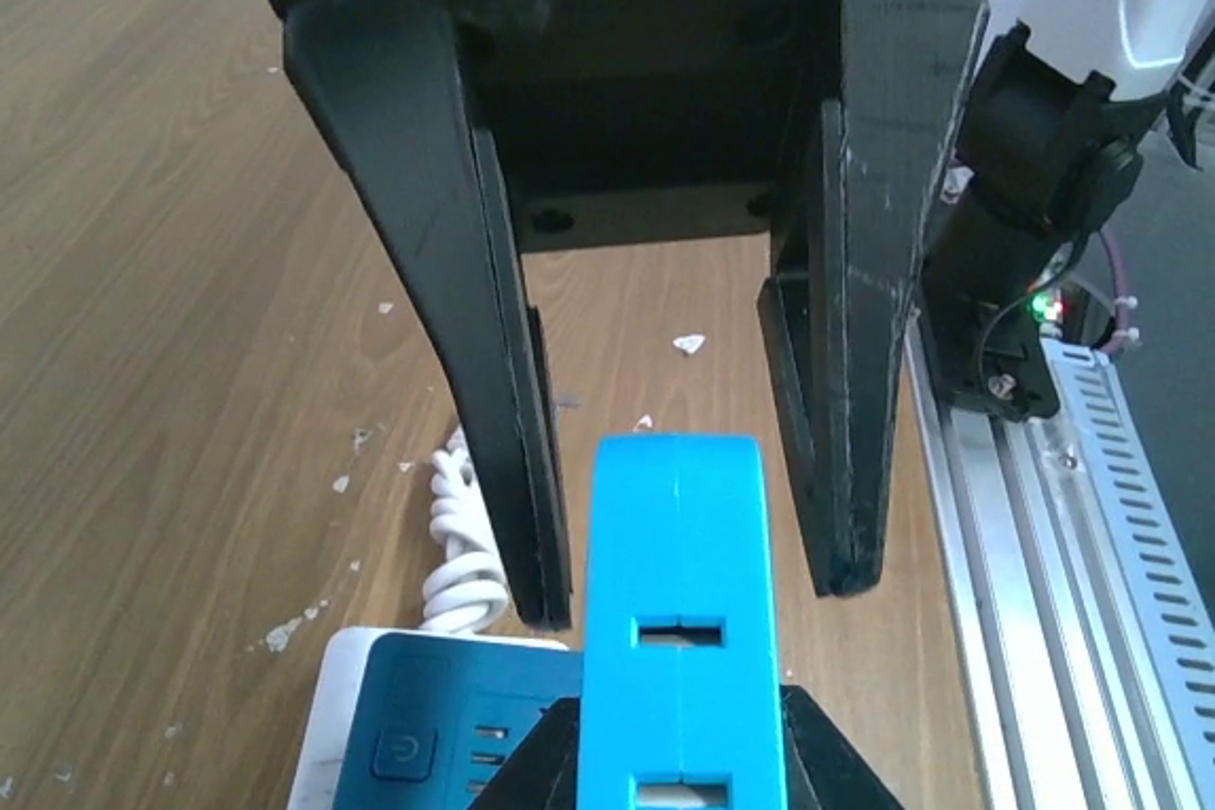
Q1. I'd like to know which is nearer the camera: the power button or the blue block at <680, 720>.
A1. The blue block

